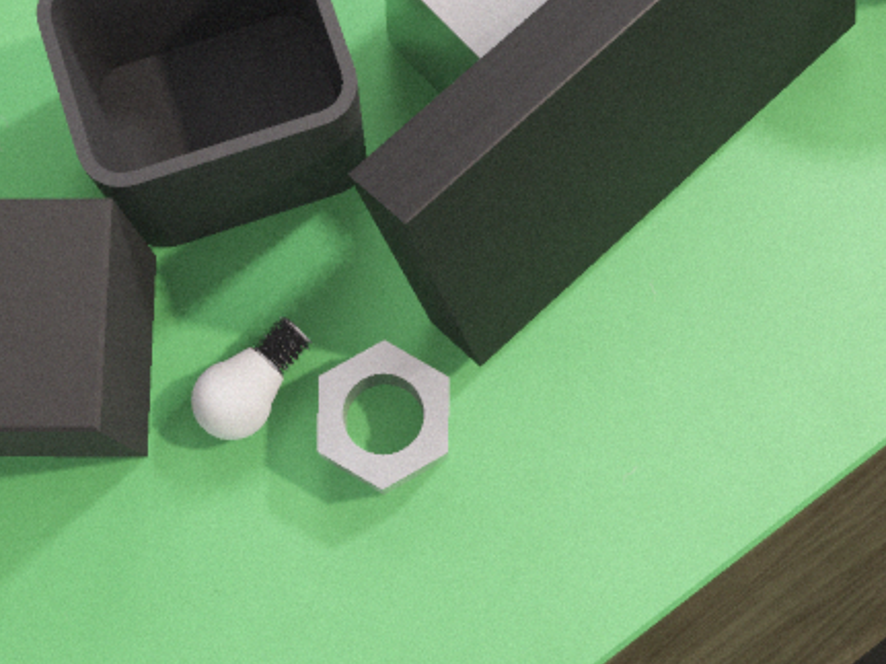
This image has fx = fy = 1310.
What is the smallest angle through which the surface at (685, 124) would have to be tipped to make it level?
~66 degrees.
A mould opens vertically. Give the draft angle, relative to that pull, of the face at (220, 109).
~90 degrees.
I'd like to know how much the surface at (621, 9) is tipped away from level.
~24 degrees.
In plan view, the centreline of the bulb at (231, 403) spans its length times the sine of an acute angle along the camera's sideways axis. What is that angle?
~37 degrees.
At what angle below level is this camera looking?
~78 degrees.
